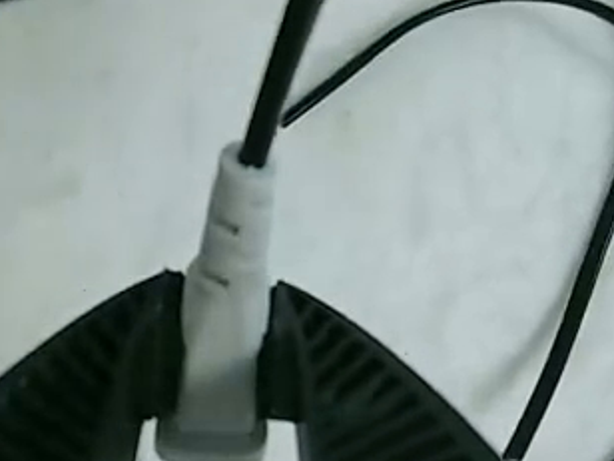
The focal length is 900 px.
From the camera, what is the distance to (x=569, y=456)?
0.842 ft

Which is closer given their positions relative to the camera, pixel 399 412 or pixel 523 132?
pixel 399 412

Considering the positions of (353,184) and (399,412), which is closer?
(399,412)

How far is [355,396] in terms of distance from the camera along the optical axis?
0.107 metres

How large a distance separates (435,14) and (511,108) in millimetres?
35

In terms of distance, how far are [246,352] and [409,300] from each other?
138 millimetres

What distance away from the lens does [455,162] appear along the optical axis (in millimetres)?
257

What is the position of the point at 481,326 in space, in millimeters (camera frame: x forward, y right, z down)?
(255, 49, 27)

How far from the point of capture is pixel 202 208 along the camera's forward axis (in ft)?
0.810

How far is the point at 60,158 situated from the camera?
24.3cm

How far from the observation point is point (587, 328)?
25.9 centimetres

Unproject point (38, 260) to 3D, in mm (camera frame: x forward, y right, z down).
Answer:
(241, -73, 8)

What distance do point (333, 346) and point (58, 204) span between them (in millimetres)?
146

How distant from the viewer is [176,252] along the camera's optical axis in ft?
0.806

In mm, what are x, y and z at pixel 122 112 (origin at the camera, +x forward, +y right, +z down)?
(245, -51, -33)

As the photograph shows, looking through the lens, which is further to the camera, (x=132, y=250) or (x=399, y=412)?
(x=132, y=250)

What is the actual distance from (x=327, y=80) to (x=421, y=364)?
0.083m

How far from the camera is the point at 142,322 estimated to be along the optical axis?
0.119 meters

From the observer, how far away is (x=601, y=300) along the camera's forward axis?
0.260 metres

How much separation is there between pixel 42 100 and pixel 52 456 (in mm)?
166
